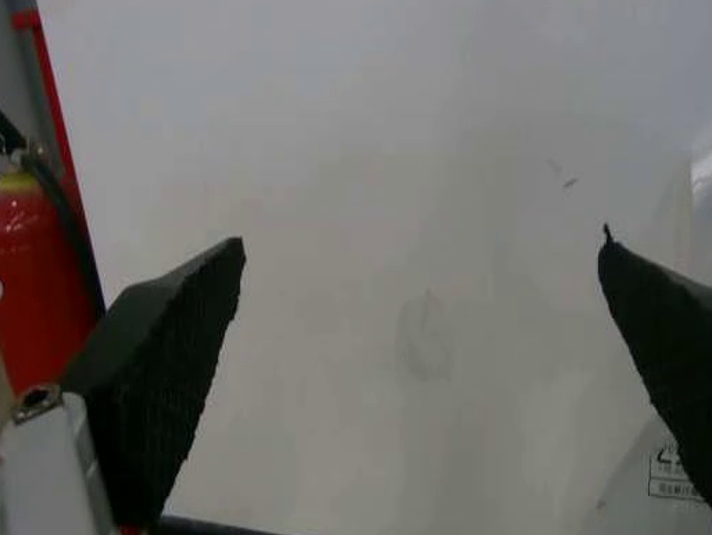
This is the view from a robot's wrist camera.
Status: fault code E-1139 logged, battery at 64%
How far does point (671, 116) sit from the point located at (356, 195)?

About 12.2in.

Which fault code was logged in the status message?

E-1139

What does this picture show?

It shows a gripper's two black fingers open in front of a blank whitish surface, with a red fire extinguisher partly visible at the left.

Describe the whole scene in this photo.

Two dark, textured gripper fingers reach in from the left and right sides over a plain, pale, mostly empty surface with a few faint marks. At the left edge there is a red cylinder with a black hose that looks like a fire extinguisher, next to a red bar. At the lower right, part of a printed black label shows on a greyish area.

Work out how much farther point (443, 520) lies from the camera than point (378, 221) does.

About 4.5in.

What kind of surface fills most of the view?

A plain, smooth, whitish surface

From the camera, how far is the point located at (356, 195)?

About 19.1in.

